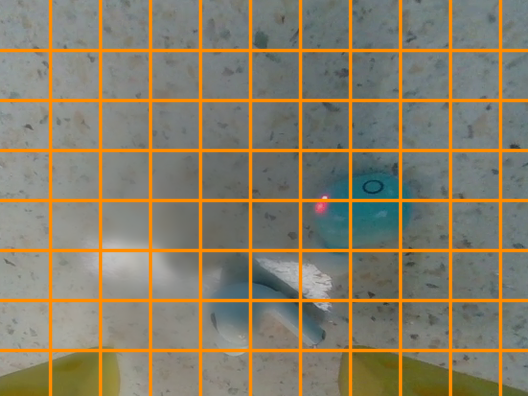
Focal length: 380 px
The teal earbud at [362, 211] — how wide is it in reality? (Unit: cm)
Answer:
roughly 2.1cm
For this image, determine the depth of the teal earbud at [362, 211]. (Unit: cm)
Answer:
The camera is 8.0cm from the teal earbud at [362, 211].
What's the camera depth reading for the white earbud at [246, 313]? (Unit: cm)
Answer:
Roughly 9.7cm from the viewpoint.
